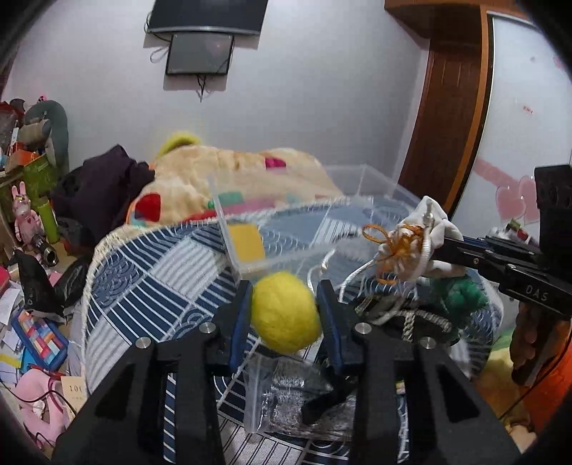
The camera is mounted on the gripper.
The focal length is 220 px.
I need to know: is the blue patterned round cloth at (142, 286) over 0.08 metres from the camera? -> yes
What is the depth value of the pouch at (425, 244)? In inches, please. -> ~5.0 inches
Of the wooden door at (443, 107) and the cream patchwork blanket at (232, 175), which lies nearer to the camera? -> the cream patchwork blanket
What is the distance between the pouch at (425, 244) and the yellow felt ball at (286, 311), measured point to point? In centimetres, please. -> ~10.2 centimetres
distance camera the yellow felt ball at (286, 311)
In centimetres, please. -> ~10.6 centimetres
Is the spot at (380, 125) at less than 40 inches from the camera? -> no
